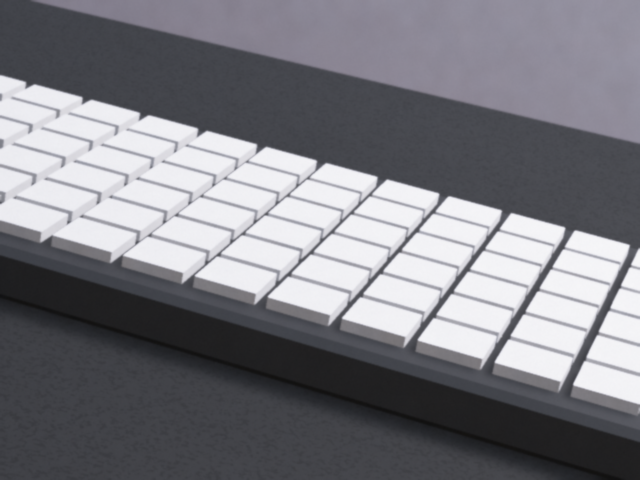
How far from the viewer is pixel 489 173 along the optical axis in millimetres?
647

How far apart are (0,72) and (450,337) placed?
25.2cm

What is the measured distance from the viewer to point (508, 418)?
0.44m

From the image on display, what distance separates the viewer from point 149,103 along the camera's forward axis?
0.65 metres

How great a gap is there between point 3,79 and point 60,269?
0.14m

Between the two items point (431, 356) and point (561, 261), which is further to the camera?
point (561, 261)

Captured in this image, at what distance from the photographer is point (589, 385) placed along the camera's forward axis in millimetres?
449

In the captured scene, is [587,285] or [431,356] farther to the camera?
[587,285]

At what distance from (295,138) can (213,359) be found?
0.19m

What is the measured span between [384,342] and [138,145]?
0.13m

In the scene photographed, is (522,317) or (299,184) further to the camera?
(299,184)

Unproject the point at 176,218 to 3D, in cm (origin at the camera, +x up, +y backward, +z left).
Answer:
(0.6, -50.3, 3.8)

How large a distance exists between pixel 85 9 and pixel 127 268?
9.148ft

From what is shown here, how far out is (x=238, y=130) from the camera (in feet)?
2.10

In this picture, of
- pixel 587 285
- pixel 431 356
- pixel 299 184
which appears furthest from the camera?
pixel 299 184

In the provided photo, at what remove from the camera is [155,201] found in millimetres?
512

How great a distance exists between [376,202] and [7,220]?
4.49 inches

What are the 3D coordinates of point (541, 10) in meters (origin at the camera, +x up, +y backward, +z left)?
(0.330, -2.764, -0.318)

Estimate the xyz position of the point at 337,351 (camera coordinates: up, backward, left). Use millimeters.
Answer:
(-26, -452, -4)

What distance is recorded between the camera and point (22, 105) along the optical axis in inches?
22.39

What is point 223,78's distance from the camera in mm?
697

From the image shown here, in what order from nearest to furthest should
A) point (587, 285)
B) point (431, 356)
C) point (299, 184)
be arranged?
1. point (431, 356)
2. point (587, 285)
3. point (299, 184)

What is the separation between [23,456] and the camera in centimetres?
40.2
